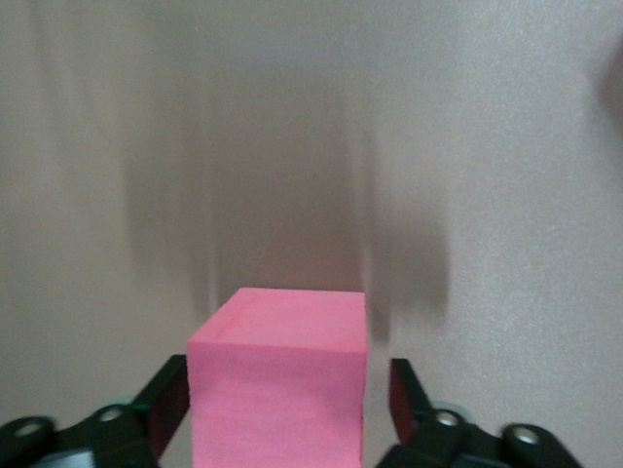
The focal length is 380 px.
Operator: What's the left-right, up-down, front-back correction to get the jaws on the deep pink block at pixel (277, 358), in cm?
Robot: Left 0.1 centimetres, up 3.0 centimetres, back 4.6 centimetres.
